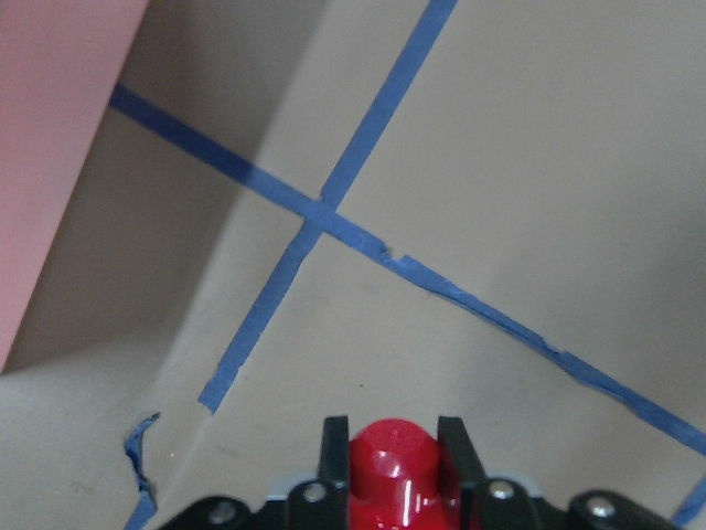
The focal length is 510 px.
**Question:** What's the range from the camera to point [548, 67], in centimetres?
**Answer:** The camera is 21.9 cm from point [548, 67].

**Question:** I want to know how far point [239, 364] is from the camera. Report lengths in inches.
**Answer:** 9.4 in.

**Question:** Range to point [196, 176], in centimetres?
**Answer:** 22.2 cm, roughly.

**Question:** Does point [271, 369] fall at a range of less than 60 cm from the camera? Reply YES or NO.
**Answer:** YES

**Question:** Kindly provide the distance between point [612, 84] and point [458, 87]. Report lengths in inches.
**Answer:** Somewhere around 2.6 in.

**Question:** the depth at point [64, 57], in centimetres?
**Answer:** Close to 20.9 cm.

